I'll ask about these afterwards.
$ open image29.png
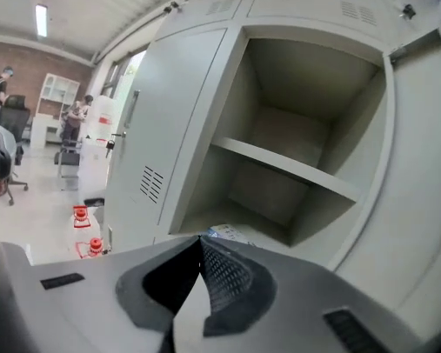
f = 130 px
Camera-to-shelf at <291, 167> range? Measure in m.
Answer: Roughly 0.196 m from the viewpoint.
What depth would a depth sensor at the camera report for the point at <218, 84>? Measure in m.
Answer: Approximately 0.181 m.
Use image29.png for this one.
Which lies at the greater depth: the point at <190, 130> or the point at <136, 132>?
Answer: The point at <136, 132> is farther.
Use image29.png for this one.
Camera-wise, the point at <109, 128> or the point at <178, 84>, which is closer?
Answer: Looks like the point at <178, 84>.
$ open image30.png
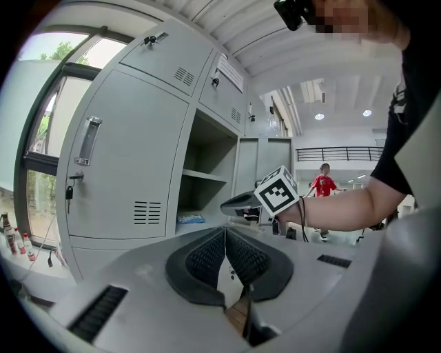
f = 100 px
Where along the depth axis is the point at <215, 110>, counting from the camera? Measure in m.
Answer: The point at <215, 110> sits about 0.378 m away.
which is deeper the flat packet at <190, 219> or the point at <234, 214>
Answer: Probably the flat packet at <190, 219>.
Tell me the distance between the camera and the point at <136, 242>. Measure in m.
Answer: About 0.196 m.
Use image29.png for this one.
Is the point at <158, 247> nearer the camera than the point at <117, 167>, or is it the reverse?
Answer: The point at <158, 247> sits closer.
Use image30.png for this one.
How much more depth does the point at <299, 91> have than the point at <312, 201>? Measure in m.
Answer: Around 2.878 m, I think.
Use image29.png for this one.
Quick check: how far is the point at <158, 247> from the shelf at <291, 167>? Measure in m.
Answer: About 0.202 m apart.
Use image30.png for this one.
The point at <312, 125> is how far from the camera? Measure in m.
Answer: It's roughly 4.531 m from the lens.
